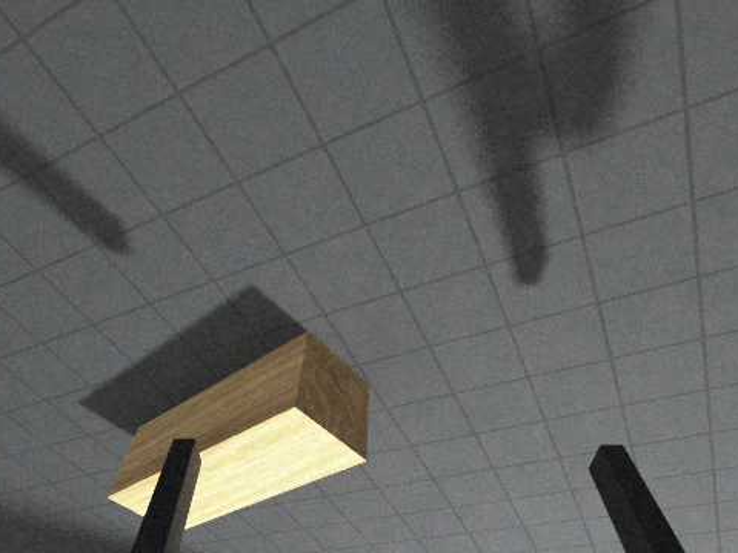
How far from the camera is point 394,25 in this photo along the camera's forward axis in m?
0.104

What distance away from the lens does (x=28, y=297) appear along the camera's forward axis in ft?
0.508

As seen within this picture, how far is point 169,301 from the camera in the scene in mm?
154

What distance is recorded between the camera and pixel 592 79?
0.110m

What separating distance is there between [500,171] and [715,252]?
6.3 cm

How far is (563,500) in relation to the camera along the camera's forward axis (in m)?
0.218

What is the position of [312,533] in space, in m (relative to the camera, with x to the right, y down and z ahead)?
(-0.029, 0.130, 0.250)

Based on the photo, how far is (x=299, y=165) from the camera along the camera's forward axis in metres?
0.124

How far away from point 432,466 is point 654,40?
16.4 centimetres

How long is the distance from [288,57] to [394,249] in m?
0.057

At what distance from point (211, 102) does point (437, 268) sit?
7.4cm

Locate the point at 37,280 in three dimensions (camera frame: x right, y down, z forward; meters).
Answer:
(-0.105, 0.001, 0.150)

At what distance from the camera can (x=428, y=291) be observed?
148mm

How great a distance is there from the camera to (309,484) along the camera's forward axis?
0.220m

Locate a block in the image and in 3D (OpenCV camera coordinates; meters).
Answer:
(257,432), at (-0.033, 0.046, 0.145)
